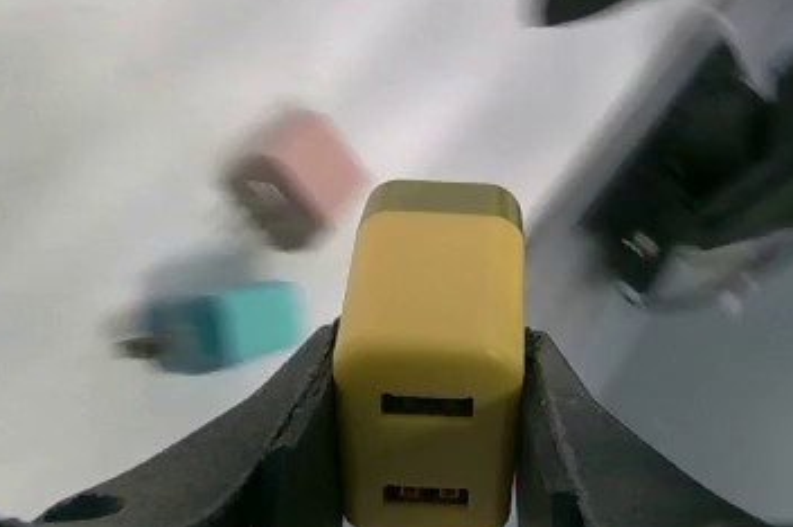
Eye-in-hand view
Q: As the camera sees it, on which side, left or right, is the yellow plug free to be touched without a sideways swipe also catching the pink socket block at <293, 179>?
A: Right.
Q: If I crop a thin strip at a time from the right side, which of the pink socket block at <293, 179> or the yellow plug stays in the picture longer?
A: The pink socket block.
